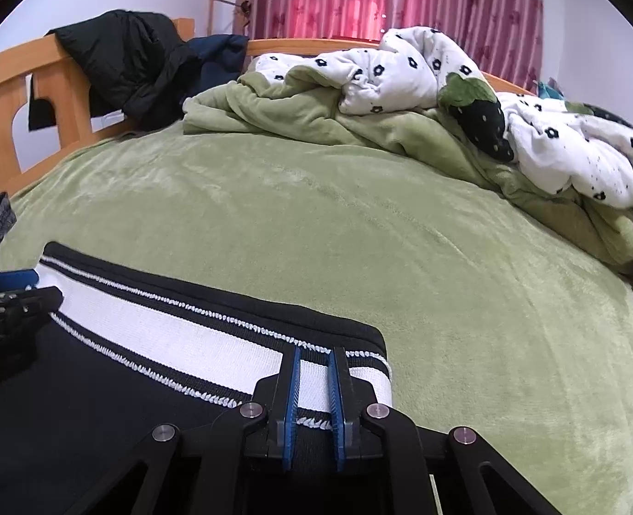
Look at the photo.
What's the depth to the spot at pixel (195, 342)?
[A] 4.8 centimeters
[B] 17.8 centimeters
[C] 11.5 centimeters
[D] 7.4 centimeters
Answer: C
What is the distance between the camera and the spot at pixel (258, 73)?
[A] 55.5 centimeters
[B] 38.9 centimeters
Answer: A
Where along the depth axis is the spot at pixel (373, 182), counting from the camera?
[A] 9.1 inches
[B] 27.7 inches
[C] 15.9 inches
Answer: C
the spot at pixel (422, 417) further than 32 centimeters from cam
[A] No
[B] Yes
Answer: A
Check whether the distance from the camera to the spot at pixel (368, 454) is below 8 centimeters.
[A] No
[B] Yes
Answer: B
